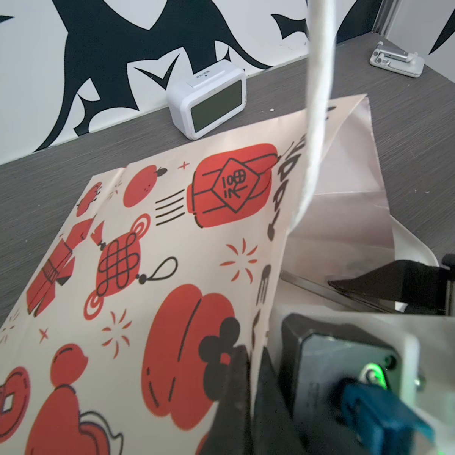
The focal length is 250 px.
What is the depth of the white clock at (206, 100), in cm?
42.4
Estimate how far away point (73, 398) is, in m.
0.141
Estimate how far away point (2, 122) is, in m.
0.399
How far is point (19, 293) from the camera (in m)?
0.309
